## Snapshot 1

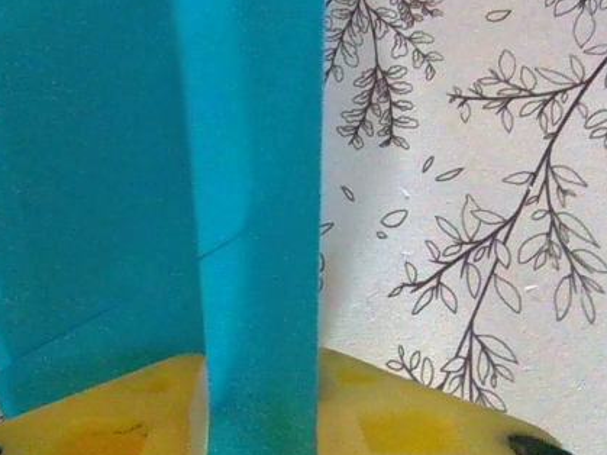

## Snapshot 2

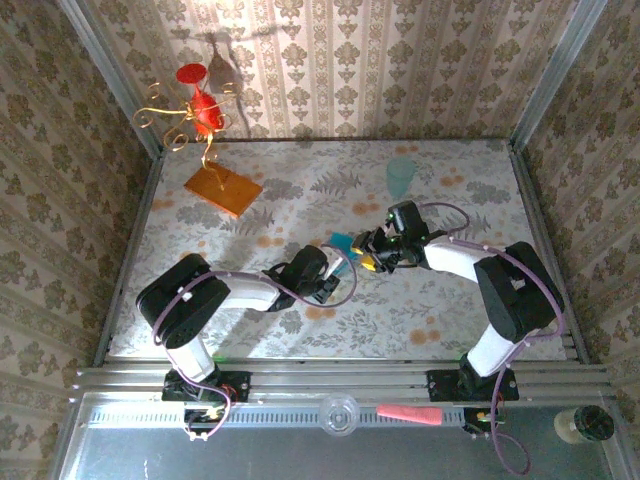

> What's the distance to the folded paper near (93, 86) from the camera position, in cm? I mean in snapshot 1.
11.0 centimeters
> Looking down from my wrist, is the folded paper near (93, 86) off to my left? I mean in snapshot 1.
Yep
